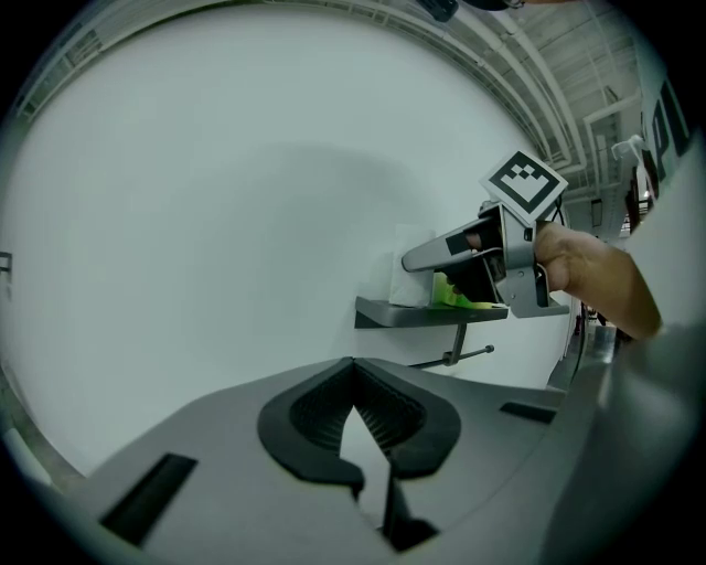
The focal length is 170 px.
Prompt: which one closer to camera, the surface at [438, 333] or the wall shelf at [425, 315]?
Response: Pretty sure it's the wall shelf at [425, 315].

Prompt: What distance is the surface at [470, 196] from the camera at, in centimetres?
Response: Roughly 35.1 centimetres from the viewpoint.

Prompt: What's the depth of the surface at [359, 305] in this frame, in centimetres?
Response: The camera is 23.6 centimetres from the surface at [359, 305].

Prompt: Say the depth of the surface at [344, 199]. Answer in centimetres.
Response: Around 24.5 centimetres.

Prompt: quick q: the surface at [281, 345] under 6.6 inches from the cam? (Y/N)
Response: N.

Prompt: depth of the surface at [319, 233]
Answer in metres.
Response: 0.233 metres or so.

